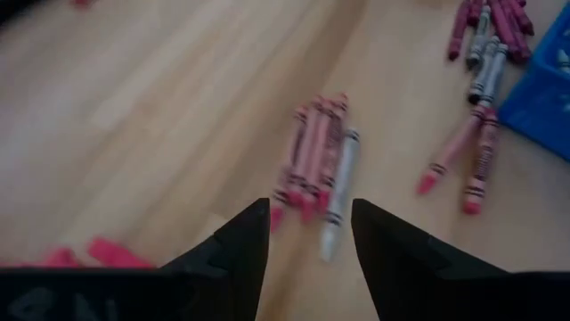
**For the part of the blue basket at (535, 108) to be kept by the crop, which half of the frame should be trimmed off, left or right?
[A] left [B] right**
[A]

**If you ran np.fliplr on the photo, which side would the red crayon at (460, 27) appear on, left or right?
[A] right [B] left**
[B]

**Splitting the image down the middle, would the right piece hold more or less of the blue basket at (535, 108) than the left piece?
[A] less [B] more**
[B]

